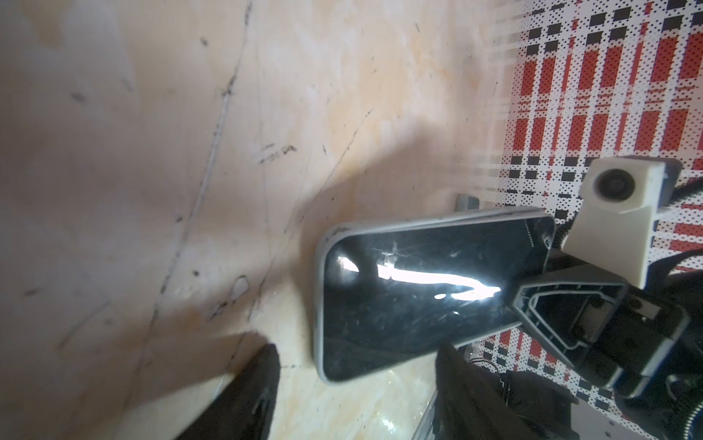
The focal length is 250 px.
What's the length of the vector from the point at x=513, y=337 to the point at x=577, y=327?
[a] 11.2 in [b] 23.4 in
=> [b] 23.4 in
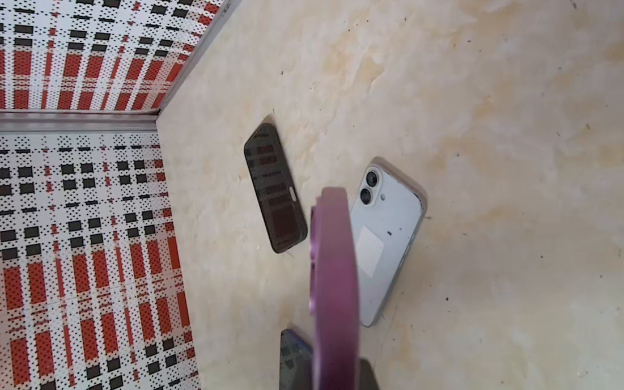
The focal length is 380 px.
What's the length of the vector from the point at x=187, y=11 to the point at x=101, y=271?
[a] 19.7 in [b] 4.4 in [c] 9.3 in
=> [a] 19.7 in
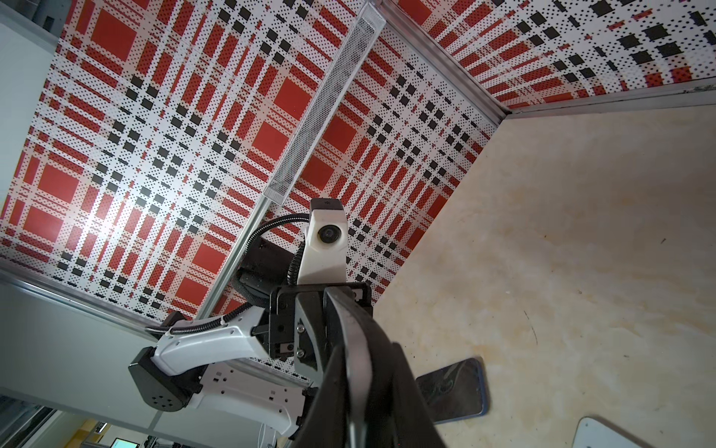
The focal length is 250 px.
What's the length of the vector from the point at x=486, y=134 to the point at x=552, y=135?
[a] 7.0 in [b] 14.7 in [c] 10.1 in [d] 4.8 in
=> [c] 10.1 in
